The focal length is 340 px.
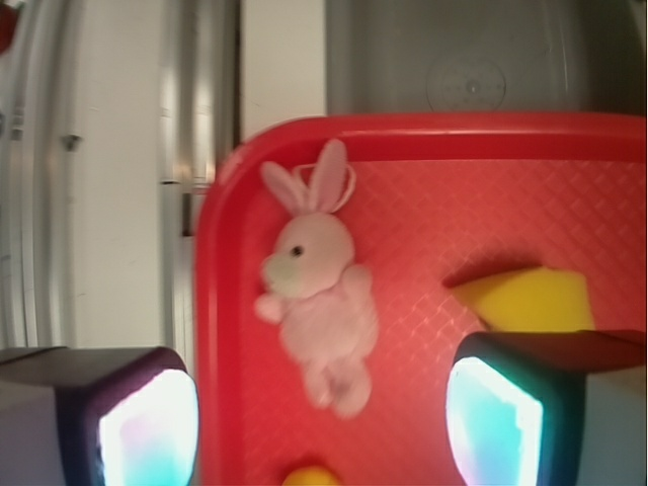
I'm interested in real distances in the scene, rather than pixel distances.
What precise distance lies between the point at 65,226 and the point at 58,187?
2.3 centimetres

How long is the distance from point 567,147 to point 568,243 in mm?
42

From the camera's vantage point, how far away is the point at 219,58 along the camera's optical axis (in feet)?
0.539

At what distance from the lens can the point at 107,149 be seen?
18.3 cm

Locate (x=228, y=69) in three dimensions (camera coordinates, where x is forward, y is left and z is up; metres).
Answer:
(0.164, 0.040, 0.090)

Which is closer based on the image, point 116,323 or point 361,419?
point 361,419

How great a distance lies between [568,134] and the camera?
128 millimetres

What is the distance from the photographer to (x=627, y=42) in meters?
0.141

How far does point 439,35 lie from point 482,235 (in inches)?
3.91

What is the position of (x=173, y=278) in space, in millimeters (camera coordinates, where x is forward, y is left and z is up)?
(167, 67, -16)

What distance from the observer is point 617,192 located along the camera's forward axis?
139 millimetres

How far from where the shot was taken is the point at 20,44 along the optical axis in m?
0.187

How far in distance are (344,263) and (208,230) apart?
0.212ft

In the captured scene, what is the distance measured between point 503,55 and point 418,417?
0.590 feet

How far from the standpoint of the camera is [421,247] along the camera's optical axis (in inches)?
5.96

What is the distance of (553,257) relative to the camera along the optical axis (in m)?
0.144

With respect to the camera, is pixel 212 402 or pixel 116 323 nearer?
pixel 212 402

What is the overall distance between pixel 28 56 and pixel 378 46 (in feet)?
0.694

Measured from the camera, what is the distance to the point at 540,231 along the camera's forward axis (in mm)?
144

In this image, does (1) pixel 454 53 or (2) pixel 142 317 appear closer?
(1) pixel 454 53

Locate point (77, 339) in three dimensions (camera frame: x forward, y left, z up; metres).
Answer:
(0.195, 0.141, -0.056)
